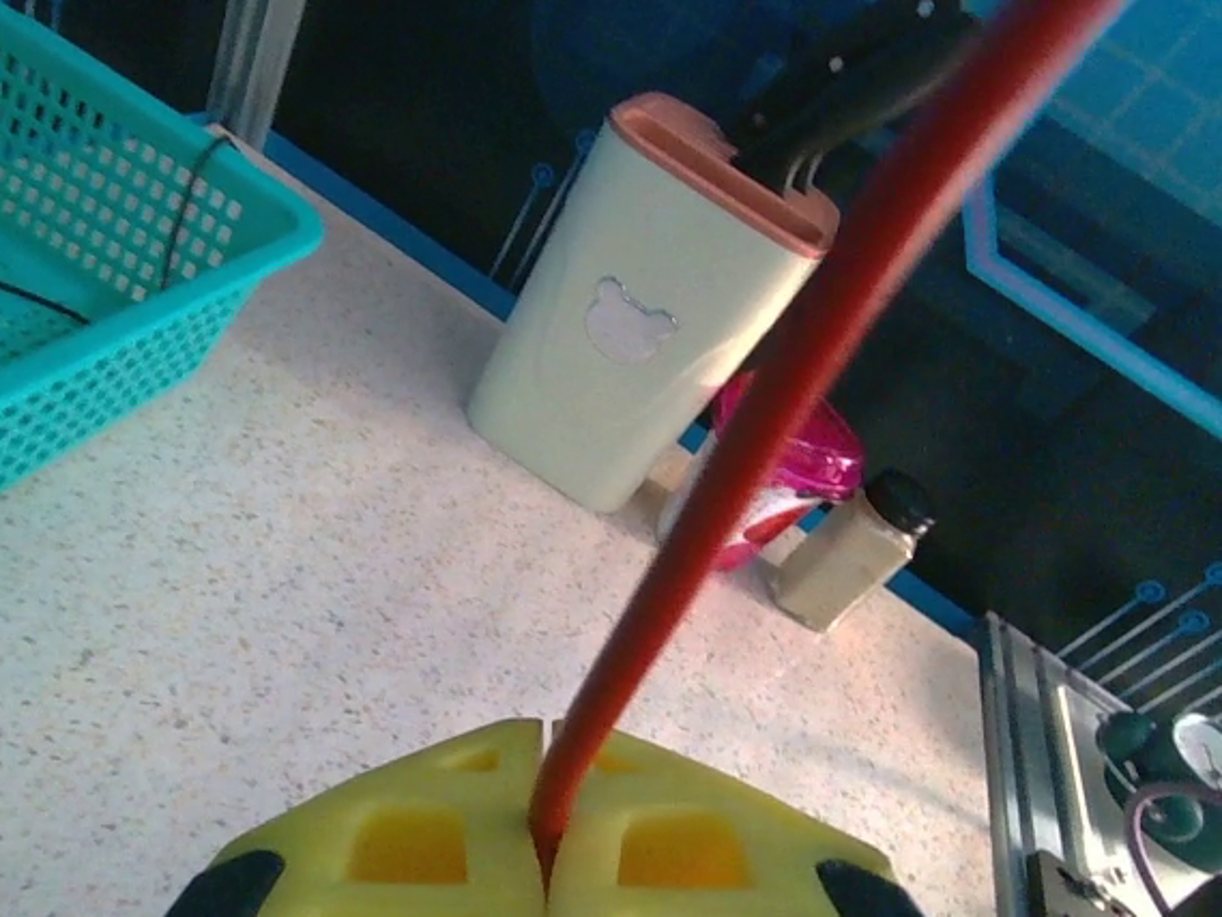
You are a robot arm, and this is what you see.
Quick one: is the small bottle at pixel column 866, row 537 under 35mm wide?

Nope.

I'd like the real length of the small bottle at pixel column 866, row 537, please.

Approx. 113mm.

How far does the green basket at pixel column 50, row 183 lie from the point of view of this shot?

Approx. 430mm.

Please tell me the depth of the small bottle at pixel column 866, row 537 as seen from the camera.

Approx. 488mm.

